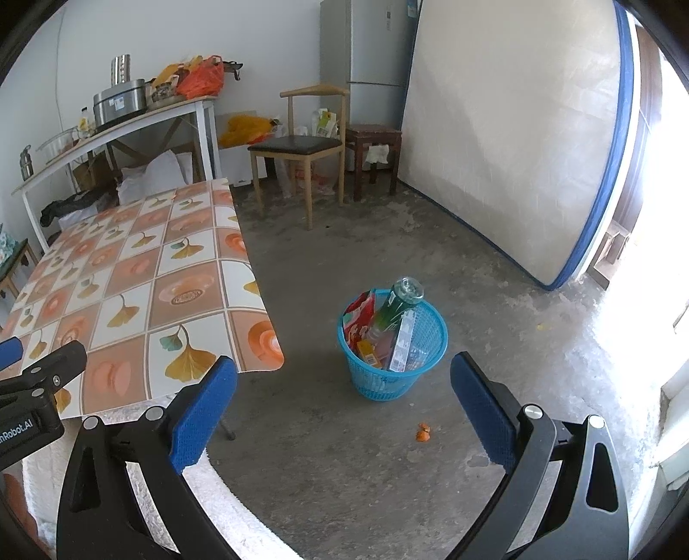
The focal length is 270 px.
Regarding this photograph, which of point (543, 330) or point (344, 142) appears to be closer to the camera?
point (543, 330)

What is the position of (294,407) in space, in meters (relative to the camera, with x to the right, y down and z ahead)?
(-0.127, 0.329, 0.659)

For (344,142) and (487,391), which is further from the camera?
(344,142)

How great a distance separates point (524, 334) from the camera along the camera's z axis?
84.2 cm

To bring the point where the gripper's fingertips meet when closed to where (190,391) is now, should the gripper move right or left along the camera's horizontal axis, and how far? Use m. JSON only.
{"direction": "left", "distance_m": 0.055}

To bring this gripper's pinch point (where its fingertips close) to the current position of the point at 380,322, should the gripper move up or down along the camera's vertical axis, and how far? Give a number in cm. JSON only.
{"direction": "down", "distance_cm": 5.4}

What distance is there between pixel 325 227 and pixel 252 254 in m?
0.408

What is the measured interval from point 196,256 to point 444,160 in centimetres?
159.4

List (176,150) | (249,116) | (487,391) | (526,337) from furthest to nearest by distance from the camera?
1. (249,116)
2. (176,150)
3. (526,337)
4. (487,391)

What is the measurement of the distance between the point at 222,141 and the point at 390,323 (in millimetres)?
1983

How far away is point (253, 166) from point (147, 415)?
1.445 meters

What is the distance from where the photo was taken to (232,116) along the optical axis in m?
1.830

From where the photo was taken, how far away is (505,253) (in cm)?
122.5

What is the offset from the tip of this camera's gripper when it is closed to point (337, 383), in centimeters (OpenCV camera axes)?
(-1.4, 24.0, 59.0)

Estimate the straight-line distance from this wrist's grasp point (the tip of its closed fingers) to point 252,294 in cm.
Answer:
20.6

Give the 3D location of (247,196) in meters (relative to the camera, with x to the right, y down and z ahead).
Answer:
(-0.656, -0.625, 1.701)

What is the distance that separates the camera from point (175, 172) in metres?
1.318

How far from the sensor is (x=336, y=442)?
0.590m

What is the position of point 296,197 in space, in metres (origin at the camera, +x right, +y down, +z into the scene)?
(-0.292, -0.574, 1.649)

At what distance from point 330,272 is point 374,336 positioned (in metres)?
0.470

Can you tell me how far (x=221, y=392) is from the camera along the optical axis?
0.092 metres

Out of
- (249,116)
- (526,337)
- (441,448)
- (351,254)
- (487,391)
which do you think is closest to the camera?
(487,391)

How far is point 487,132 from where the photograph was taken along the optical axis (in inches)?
43.19

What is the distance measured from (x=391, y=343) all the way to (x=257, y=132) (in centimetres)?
197.0

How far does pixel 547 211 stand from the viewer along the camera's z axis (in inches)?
36.57

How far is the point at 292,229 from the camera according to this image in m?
1.350

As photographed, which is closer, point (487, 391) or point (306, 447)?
point (487, 391)
